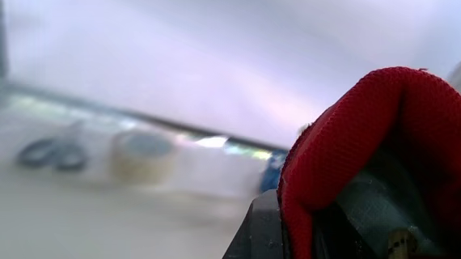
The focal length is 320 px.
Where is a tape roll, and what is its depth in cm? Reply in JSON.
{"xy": [142, 154], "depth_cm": 46.6}
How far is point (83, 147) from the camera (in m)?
0.453
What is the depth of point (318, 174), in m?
0.066
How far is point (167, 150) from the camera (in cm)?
47.6
